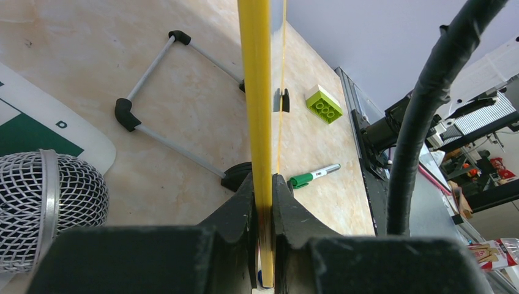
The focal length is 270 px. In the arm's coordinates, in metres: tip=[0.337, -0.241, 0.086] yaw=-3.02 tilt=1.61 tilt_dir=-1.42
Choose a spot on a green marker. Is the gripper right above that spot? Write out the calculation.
Green marker: at (300, 180)
Where the gripper would land: (196, 228)
Gap right in the image ~ 0.114 m
Gap up in the image ~ 0.093 m
Image right, in the arm's axes = (cos(yaw), sin(yaw)) = (cos(-3.02), sin(-3.02)) = (-0.993, -0.121)
Image up, in the arm's axes = (-sin(yaw), cos(yaw)) = (0.121, -0.993)
Move = gap right * image right + gap up * image up = 0.114 * (-0.993, -0.121) + 0.093 * (0.121, -0.993) = (-0.102, -0.106) m
Goal = tip + move = (0.337, -0.241) + (-0.102, -0.106) = (0.235, -0.347) m
Distance to move = sqrt((-0.102)**2 + (-0.106)**2) = 0.147 m
Lined up (within 0.02 m)? 0.147 >= 0.02, so no
